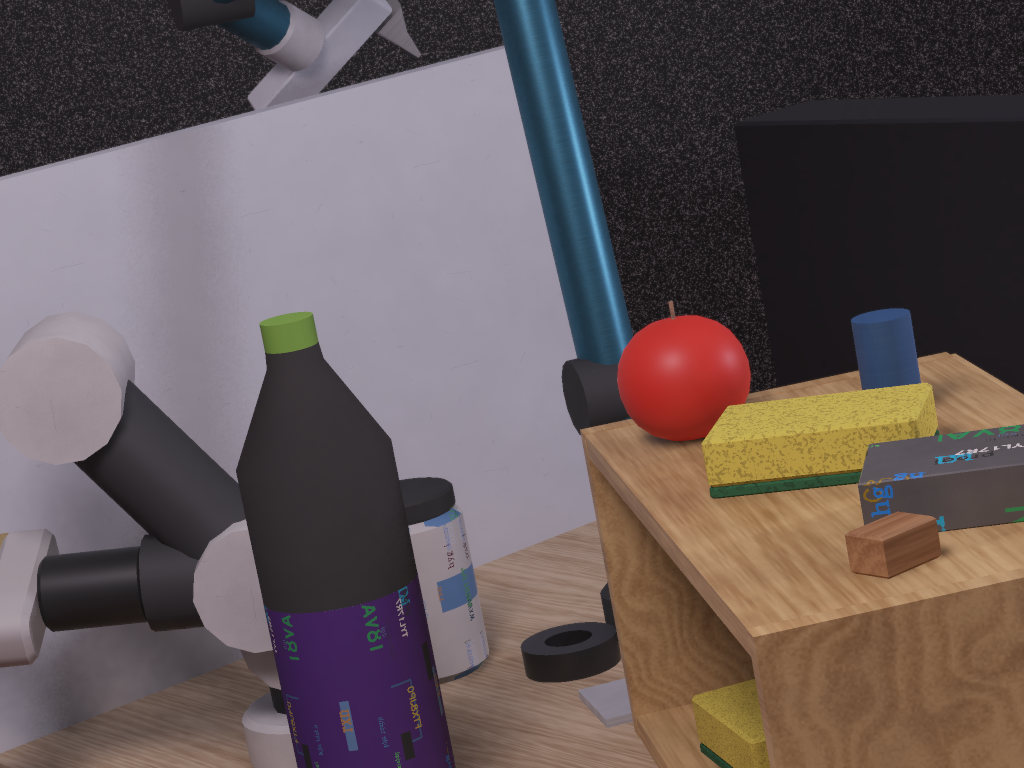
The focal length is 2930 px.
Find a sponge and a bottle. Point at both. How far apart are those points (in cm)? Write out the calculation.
Sponge: pixel (810, 438), depth ≈ 151.7 cm
Bottle: pixel (337, 567), depth ≈ 159.5 cm
Offset in the image plane ≈ 26.0 cm
Depth offset = 159.5 − 151.7 = 7.8 cm
Straight-line distance = √(offset in the image plane² + depth offset²) = √(26.0² + 7.8²) = 27.1 cm
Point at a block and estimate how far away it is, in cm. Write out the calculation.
Pixel: (893, 545)
Edges: (849, 563), (936, 527)
Size in the image = √((936 − 849)² + (563 − 527)²) = 94 px
Real size ≈ 4.4 cm
Distance = focal length × real size ÷ size in the image = 2930 × 4.4 ÷ 94 = 137.1 cm
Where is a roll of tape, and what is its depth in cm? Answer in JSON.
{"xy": [570, 652], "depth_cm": 190.1}
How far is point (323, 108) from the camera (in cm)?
210.4
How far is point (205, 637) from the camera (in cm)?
206.9
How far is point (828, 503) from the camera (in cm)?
149.1
